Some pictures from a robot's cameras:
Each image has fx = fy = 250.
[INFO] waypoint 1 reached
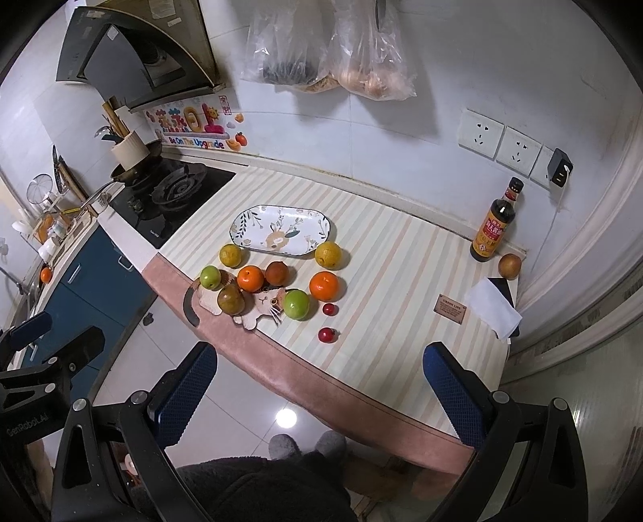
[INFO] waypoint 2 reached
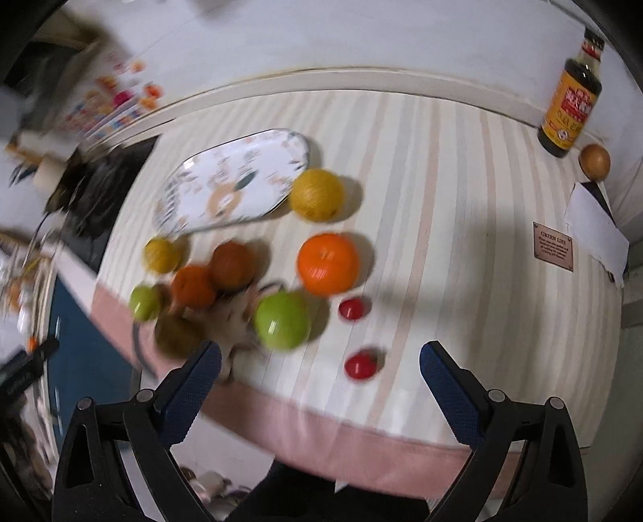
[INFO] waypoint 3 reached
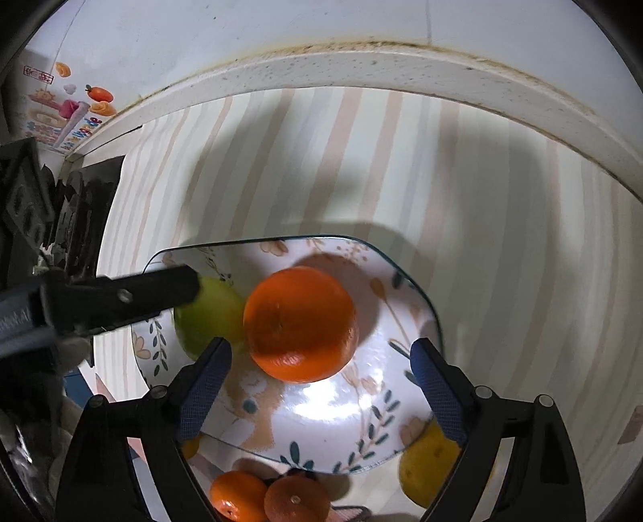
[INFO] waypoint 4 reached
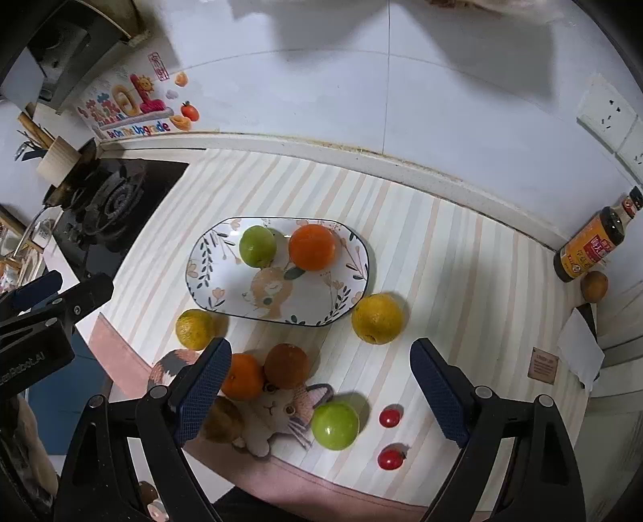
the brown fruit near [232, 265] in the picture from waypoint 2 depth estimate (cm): 25
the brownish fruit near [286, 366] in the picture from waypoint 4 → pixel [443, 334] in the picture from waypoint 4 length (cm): 21
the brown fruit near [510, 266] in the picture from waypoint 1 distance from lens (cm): 49
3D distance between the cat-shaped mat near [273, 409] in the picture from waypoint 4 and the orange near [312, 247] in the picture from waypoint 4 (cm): 22
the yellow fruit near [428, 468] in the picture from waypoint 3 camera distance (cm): 9
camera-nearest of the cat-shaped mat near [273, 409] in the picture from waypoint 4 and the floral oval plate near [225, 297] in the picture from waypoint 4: cat-shaped mat
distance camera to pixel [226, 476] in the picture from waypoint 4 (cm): 25
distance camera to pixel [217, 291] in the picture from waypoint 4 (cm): 36
